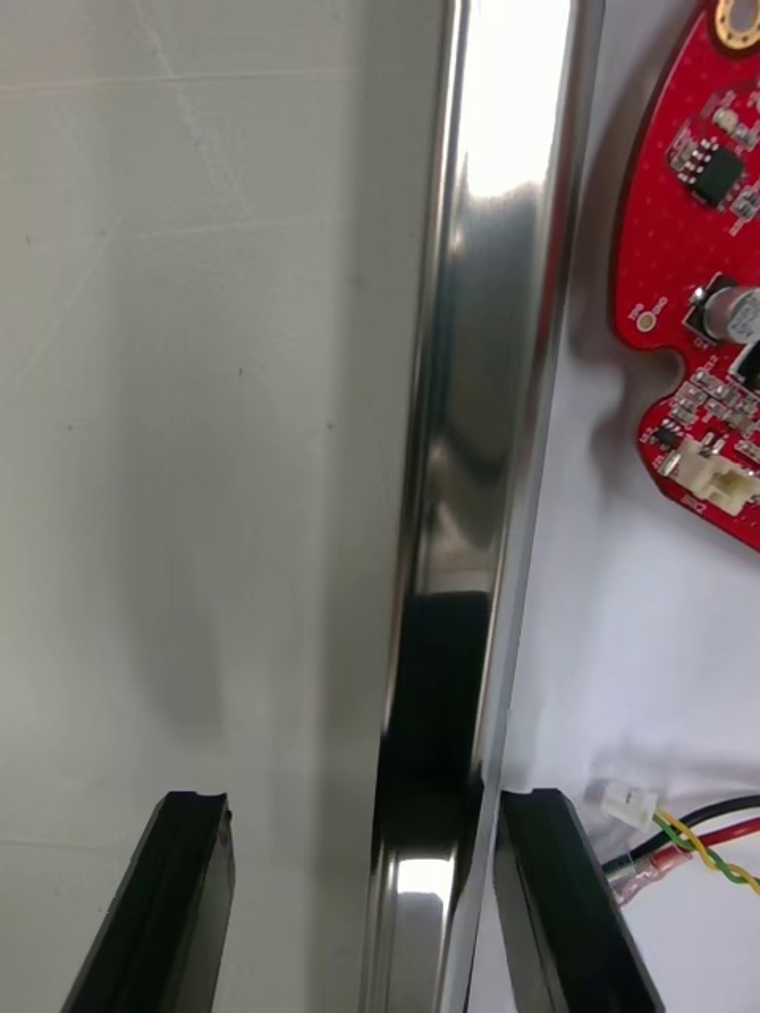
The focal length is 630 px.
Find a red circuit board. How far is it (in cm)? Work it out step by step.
Location: (672, 241)
Edge pixels: (685, 41), (685, 505)
Apparent size = 505 - 41 = 464 px
Actual size ≈ 5.3 cm
Depth = focal length * actual size / apparent size = 630 * 5.3 / 464 = 7.2 cm
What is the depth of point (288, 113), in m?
0.080
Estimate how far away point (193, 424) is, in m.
0.094
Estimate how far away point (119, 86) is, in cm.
8.0
